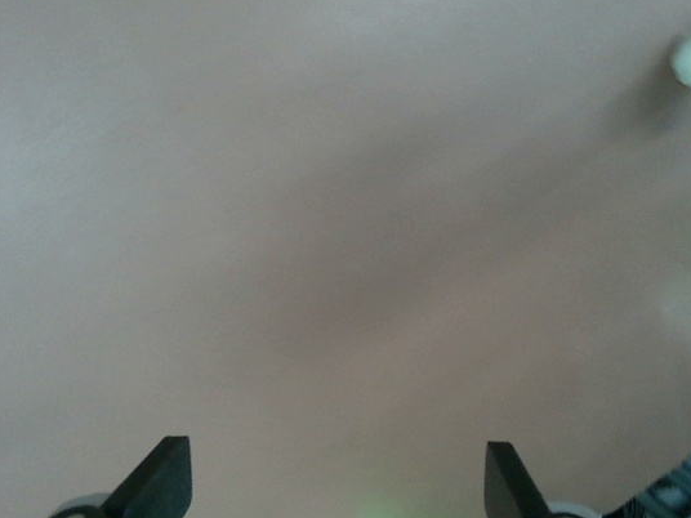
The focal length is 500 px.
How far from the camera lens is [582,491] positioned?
79.7 centimetres

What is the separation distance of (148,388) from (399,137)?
1.255 feet

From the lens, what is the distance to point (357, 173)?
0.55m

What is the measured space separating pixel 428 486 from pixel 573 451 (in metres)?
0.26

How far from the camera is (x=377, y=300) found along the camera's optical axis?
594 mm

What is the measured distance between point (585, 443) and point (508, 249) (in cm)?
38.1

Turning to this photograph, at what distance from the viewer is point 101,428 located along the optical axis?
53.1cm

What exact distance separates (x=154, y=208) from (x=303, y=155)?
15.7 centimetres

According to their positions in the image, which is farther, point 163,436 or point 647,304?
point 647,304

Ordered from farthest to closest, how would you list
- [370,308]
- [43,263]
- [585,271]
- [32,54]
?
[585,271]
[370,308]
[43,263]
[32,54]

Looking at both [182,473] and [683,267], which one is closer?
[182,473]

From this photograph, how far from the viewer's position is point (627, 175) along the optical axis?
2.182 feet

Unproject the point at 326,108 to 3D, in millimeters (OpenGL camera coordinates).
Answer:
(-19, 154, -522)

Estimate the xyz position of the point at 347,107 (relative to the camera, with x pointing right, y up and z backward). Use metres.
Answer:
(0.003, 0.158, -0.529)

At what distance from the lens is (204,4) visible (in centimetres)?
46.7

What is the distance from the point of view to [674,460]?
0.86 meters

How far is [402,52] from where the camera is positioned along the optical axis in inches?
20.94

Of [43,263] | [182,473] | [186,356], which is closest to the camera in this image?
[182,473]

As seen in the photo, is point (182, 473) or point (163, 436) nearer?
point (182, 473)

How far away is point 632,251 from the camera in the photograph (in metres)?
0.70

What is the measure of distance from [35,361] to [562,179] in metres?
0.63

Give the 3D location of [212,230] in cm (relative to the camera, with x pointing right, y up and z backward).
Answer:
(-13.5, 2.9, -51.7)

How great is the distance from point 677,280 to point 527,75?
0.42 metres
